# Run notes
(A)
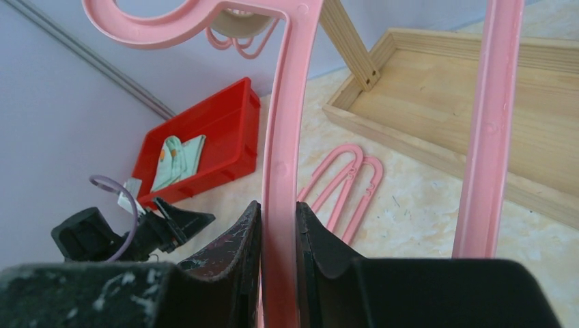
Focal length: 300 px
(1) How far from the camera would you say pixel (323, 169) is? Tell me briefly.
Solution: Around 23.5 inches.
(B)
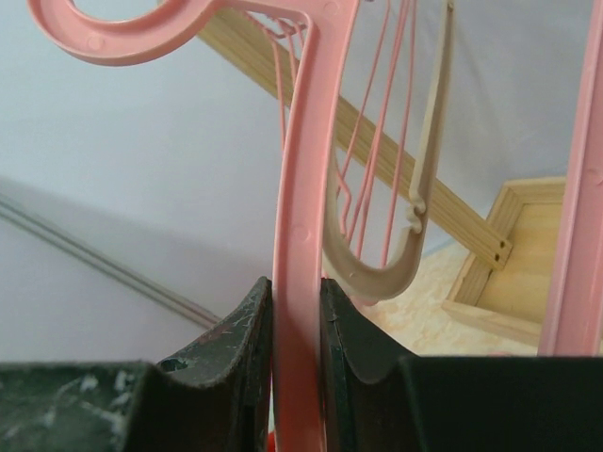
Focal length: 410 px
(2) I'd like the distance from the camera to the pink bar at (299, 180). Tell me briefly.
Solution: About 5.3 inches.
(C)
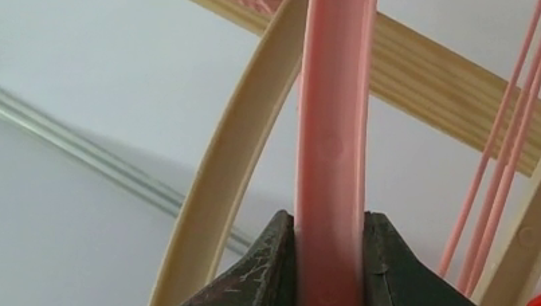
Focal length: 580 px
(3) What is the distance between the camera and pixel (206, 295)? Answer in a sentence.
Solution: It's about 3.6 inches away.
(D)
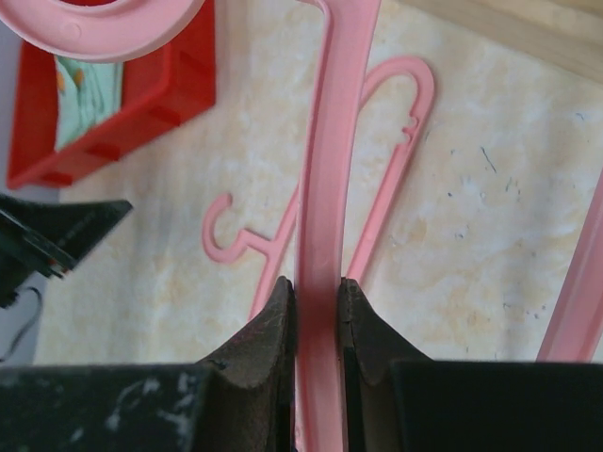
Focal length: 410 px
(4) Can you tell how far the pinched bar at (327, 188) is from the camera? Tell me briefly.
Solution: Roughly 5.4 inches.
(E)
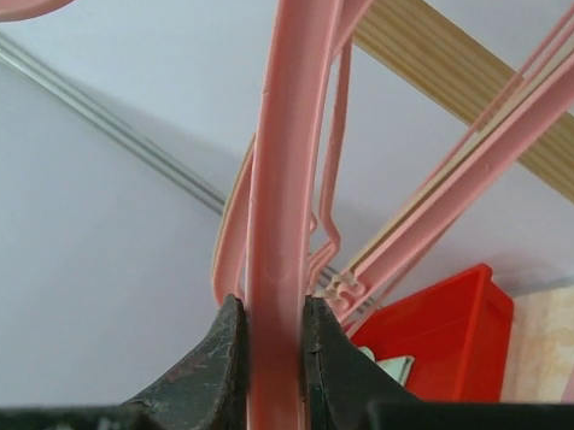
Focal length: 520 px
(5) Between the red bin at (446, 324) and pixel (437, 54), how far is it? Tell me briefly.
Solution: 23.1 inches or so.
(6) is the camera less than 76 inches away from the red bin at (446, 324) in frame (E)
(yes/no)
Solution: Yes
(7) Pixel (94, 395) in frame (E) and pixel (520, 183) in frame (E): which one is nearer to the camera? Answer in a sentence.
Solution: That would be pixel (520, 183) in frame (E).
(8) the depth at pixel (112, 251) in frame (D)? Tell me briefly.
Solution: Maybe 24.3 inches.
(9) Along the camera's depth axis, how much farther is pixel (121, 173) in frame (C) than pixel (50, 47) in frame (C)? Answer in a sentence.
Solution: It's 6.6 inches farther away.
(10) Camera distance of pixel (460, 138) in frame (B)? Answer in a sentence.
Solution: I'd say 25.3 inches.
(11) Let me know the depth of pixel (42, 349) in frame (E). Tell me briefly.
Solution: Estimated at 33.6 inches.
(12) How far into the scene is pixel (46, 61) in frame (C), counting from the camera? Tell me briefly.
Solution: Around 35.2 inches.
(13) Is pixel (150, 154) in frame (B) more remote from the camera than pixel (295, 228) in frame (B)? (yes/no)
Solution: Yes
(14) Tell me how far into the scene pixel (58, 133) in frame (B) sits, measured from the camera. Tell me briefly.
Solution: About 29.2 inches.
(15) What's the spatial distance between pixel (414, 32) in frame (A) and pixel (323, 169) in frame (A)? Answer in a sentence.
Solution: That's roughly 13.0 inches.
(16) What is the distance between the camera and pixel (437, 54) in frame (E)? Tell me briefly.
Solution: Roughly 14.1 inches from the viewpoint.
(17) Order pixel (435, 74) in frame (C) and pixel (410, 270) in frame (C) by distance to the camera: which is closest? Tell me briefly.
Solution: Looks like pixel (410, 270) in frame (C).
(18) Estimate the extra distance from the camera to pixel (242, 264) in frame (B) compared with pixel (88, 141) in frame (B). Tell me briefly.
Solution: 7.0 inches more distance.
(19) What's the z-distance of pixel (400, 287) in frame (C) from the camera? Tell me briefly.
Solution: Estimated at 3.6 inches.
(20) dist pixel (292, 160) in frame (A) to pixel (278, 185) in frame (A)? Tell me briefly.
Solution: roughly 0.5 inches
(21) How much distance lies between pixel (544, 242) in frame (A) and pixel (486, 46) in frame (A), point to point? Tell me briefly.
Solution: Looks like 13.8 inches.
